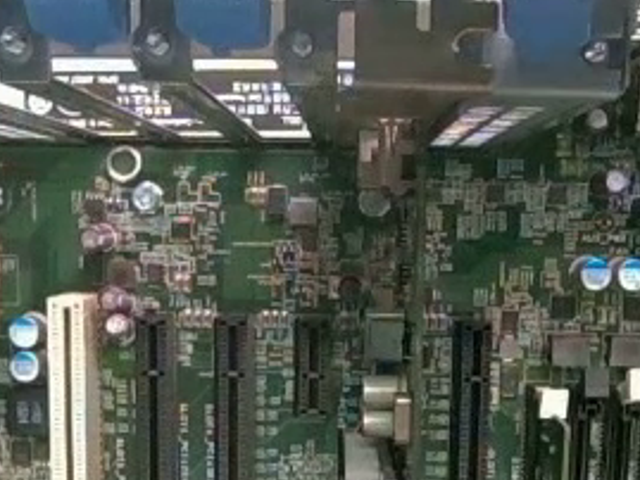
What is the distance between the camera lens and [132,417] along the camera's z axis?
0.802 ft

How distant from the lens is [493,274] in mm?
242

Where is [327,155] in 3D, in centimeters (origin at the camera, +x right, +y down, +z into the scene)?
(0.2, -2.1, 24.3)

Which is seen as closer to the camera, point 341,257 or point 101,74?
point 101,74

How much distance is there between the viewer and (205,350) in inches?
9.61

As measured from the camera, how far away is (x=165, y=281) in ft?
0.804

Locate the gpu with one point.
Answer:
[374, 471]

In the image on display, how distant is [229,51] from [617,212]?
0.466ft

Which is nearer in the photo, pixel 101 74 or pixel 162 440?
pixel 101 74

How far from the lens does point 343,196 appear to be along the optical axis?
0.797 feet

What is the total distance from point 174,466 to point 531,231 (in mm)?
112

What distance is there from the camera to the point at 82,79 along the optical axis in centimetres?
14.3

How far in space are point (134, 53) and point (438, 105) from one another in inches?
1.87

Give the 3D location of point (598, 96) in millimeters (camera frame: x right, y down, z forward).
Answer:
(39, -20, 133)

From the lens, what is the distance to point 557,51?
0.128 metres

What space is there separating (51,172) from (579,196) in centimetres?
13.5

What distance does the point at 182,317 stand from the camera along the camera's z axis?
0.245 meters
